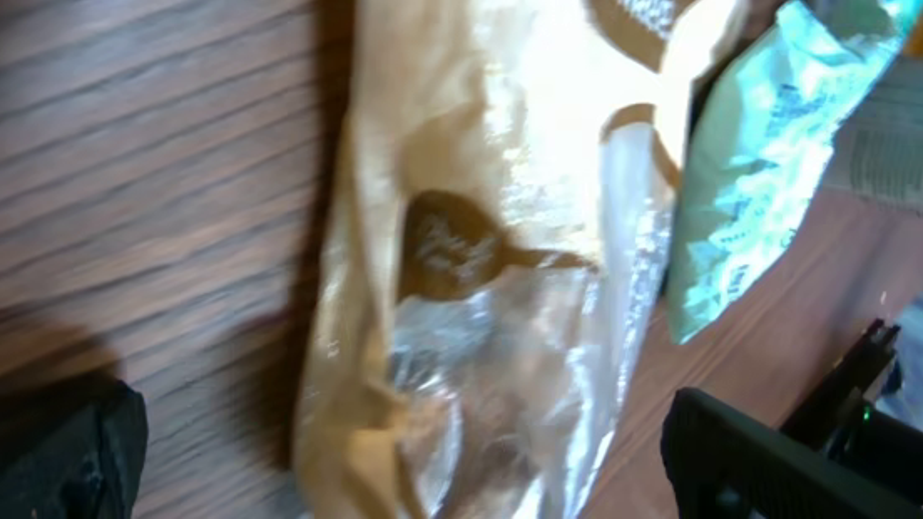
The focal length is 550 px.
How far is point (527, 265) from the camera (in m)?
0.11
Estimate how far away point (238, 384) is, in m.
0.11
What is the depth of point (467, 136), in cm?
9.4
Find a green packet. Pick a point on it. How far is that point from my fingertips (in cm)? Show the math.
Where the fingertips would meet: pixel (390, 411), depth: about 9.5 cm
Green packet: pixel (790, 89), depth: about 15.9 cm
Forward = object depth - fingertip depth = 15.9 - 9.5 = 6.4 cm
Right of the fingertips: about 11.8 cm
Down from the fingertips: about -7.2 cm
Total distance = sqrt(forward^2 + right^2 + down^2) = sqrt(6.4^2 + 11.8^2 + (-7.2)^2) = 15.2 cm
